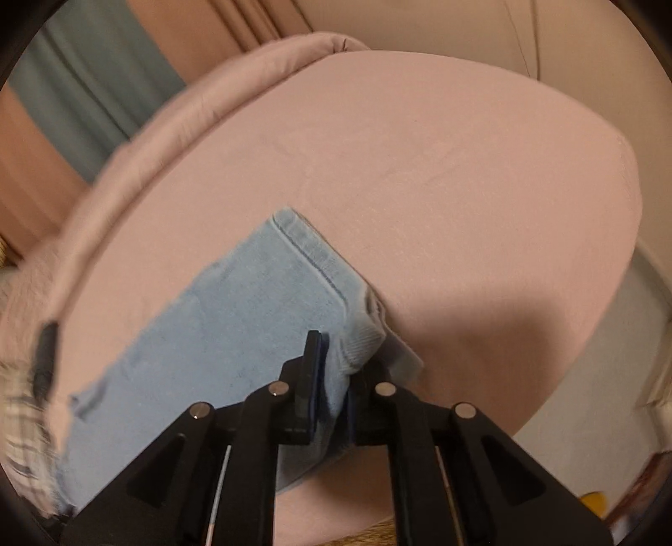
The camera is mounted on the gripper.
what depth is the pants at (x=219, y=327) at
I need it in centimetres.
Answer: Somewhere near 16.3 centimetres.
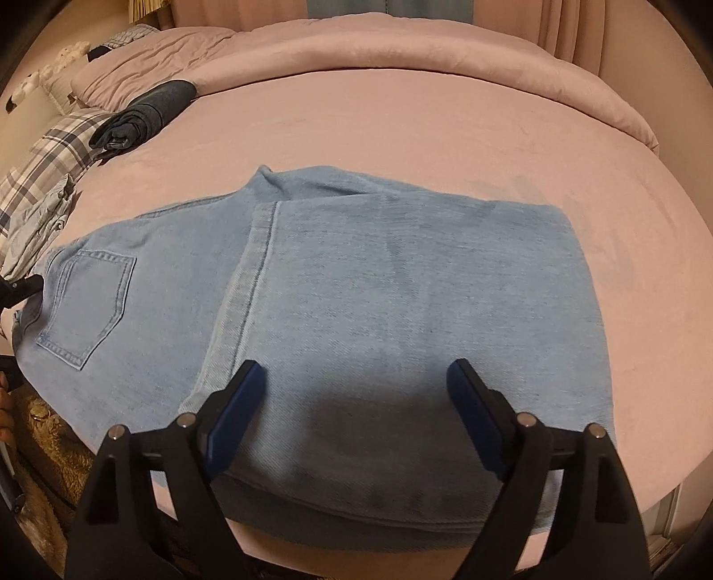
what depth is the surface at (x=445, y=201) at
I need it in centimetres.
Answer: Somewhere near 15.5 centimetres.
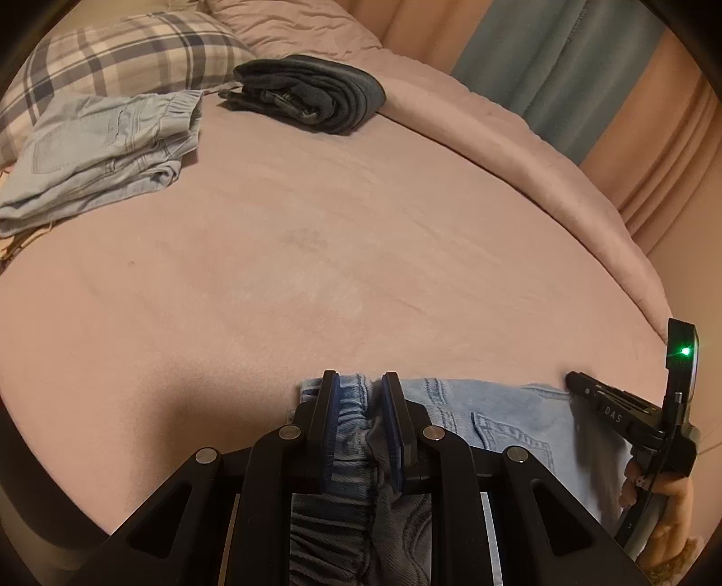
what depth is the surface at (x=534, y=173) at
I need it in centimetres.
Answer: Somewhere near 45.7 centimetres.
